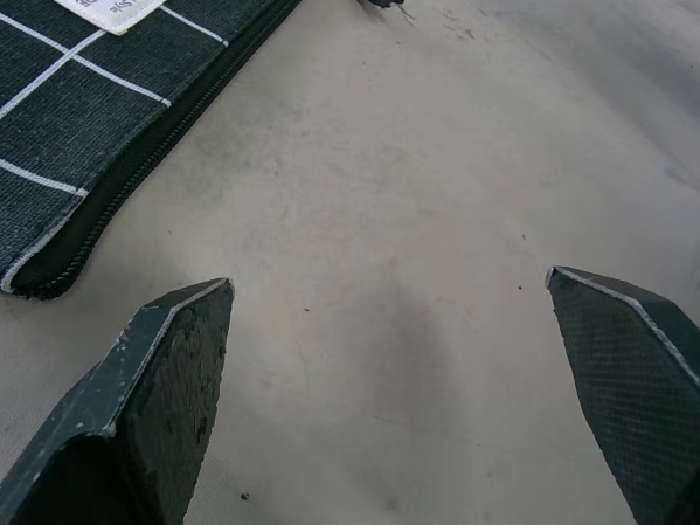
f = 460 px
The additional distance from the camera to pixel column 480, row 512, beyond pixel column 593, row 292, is 0.03 metres.
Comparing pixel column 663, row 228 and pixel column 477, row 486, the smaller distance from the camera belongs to pixel column 477, row 486.
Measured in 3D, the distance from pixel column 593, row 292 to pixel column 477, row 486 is 0.06 metres.
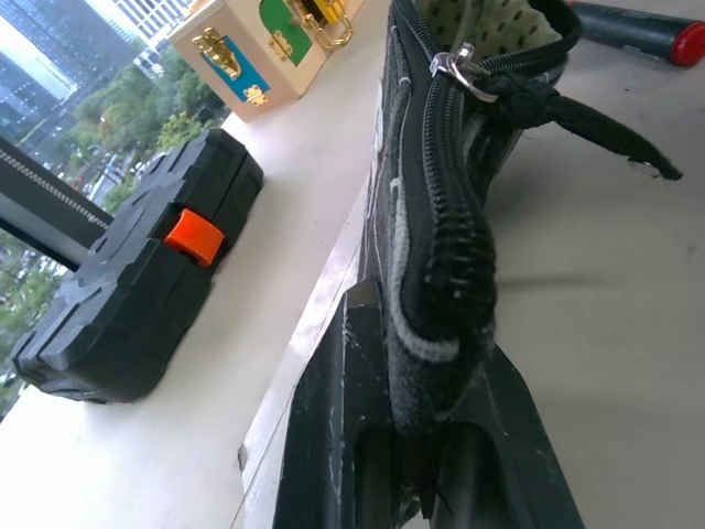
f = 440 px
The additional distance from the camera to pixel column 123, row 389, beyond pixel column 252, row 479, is 0.08 metres.
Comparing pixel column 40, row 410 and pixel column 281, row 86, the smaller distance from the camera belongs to pixel column 40, row 410.
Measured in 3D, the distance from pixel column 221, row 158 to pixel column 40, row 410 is 0.26 metres.
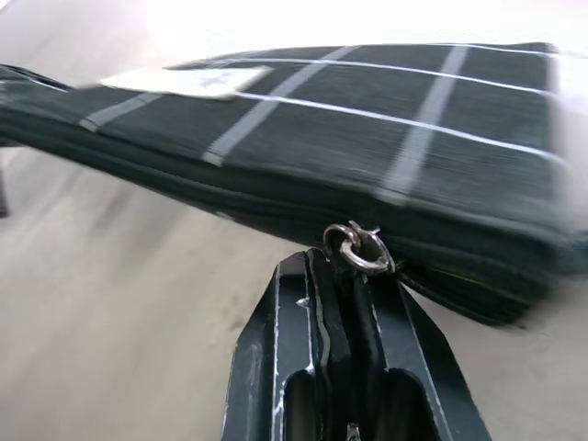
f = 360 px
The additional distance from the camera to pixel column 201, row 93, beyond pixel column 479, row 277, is 0.06 metres.
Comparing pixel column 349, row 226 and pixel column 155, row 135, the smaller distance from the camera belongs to pixel column 349, row 226.
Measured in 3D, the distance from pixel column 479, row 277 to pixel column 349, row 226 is 0.03 metres.
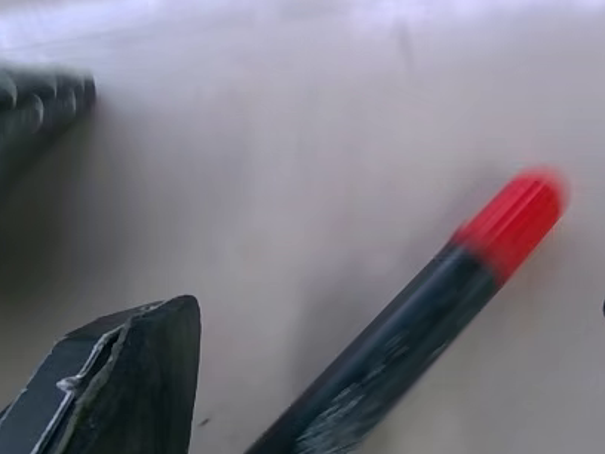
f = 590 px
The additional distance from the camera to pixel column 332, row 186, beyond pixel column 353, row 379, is 0.03 metres.
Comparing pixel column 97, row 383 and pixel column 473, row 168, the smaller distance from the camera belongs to pixel column 97, row 383.
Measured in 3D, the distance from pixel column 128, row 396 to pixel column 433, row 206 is 0.09 metres.
